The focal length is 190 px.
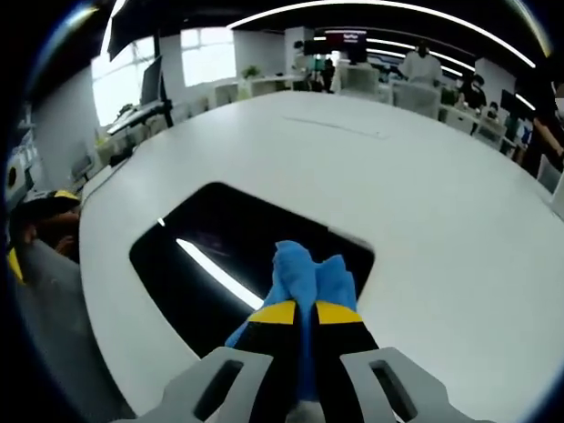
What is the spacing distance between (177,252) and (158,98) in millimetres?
792

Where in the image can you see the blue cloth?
[304,271]

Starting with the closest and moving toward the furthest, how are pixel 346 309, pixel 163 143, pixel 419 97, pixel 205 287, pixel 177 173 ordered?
1. pixel 346 309
2. pixel 205 287
3. pixel 177 173
4. pixel 163 143
5. pixel 419 97

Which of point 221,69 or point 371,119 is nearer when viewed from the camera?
point 371,119

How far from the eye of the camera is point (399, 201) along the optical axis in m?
0.206

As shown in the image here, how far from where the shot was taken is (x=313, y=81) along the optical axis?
3.311 meters

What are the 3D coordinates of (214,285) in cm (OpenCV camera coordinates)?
(-5.5, 5.8, 14.0)

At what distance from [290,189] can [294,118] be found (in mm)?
342

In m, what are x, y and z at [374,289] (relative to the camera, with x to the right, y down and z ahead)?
(0.072, 0.062, 0.130)

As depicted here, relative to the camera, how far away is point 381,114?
1.867 feet

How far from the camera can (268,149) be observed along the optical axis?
0.331 m

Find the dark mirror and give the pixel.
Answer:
(190, 253)

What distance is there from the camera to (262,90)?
327.8 cm

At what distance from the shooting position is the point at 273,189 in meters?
0.238

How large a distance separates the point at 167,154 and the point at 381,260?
0.468 m

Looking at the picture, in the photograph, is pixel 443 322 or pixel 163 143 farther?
pixel 163 143

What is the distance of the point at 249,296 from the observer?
13.2 cm

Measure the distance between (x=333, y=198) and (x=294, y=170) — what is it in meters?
0.080

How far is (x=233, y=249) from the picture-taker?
0.546ft
